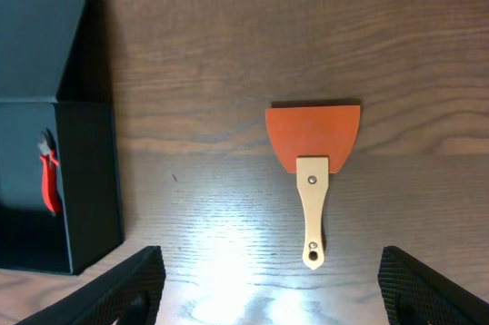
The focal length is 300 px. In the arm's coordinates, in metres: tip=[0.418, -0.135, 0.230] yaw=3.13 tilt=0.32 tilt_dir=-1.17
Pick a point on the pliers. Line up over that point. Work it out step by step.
Pliers: pixel (47, 148)
Where the gripper would land: (299, 166)
Offset right in the picture ≈ -0.316 m
Offset up in the picture ≈ 0.013 m
Picture right, in the arm's axes = (cos(yaw), sin(yaw)) = (cos(3.13), sin(3.13)) = (-1.000, 0.012)
Picture up, in the arm's axes = (-sin(yaw), cos(yaw)) = (-0.012, -1.000)
Move = offset right * picture right + offset up * picture up = -0.316 * (-1.000, 0.012) + 0.013 * (-0.012, -1.000) = (0.316, -0.017) m
New position = tip + move = (0.418, -0.135) + (0.316, -0.017) = (0.734, -0.152) m
Distance to move = sqrt(0.316^2 + (-0.017)^2) = 0.316 m
Already lined up (within 0.02 m)? 0.316 >= 0.02, so no
